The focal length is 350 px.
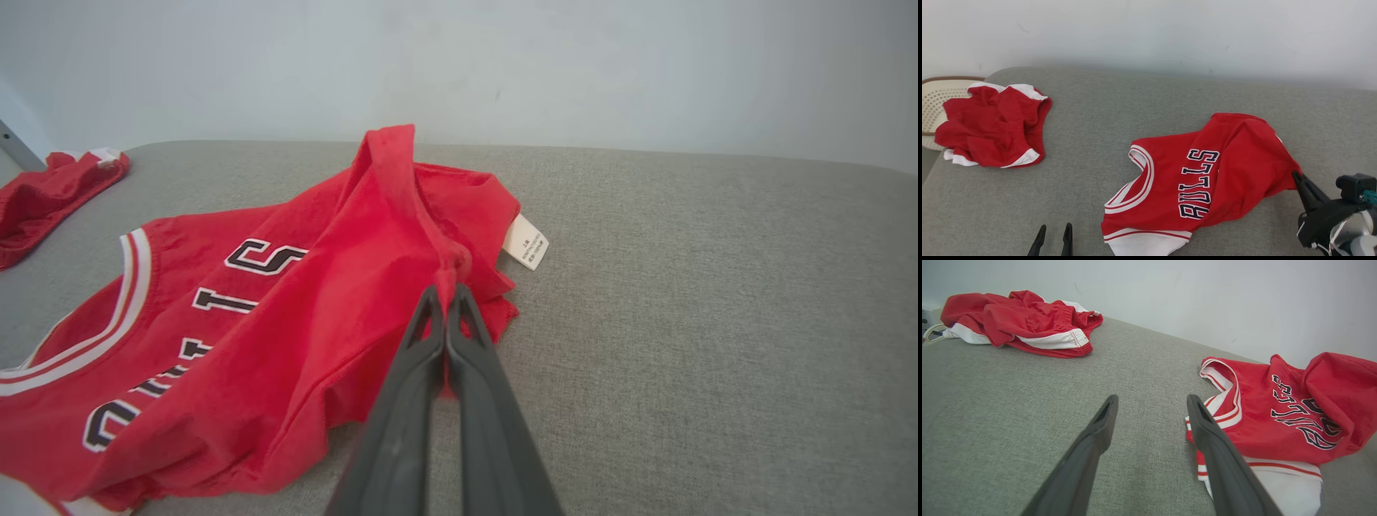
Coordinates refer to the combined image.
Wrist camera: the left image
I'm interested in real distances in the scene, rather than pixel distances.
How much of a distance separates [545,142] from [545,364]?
15.27 inches

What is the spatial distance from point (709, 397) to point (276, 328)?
20.7cm

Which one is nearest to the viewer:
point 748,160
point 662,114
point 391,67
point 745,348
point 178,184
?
point 745,348

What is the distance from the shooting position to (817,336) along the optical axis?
0.179 metres

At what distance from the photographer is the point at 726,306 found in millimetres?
194

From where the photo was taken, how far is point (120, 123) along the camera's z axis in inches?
26.69

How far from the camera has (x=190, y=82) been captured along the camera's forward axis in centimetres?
57.0

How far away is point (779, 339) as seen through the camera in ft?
0.586

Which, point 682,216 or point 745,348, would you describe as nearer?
point 745,348

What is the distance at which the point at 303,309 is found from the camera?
0.173m

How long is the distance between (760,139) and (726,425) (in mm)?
414

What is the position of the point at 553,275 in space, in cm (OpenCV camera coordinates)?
(5.7, -0.7, 21.9)

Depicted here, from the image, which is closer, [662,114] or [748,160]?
[748,160]

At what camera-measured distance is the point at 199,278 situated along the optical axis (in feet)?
0.768

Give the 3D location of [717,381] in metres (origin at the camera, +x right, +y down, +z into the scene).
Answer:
(0.123, 0.046, 0.168)

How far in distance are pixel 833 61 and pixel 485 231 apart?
436 mm

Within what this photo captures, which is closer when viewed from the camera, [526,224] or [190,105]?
[526,224]

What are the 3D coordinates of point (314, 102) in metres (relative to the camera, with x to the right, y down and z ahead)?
(-0.227, -0.284, 0.537)

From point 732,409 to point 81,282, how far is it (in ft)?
1.480

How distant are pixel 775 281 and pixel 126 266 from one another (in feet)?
1.340

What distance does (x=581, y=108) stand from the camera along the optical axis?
439 millimetres

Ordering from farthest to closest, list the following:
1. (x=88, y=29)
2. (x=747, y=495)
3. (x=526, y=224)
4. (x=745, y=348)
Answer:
1. (x=88, y=29)
2. (x=526, y=224)
3. (x=745, y=348)
4. (x=747, y=495)

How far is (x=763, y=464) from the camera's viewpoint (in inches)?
5.67
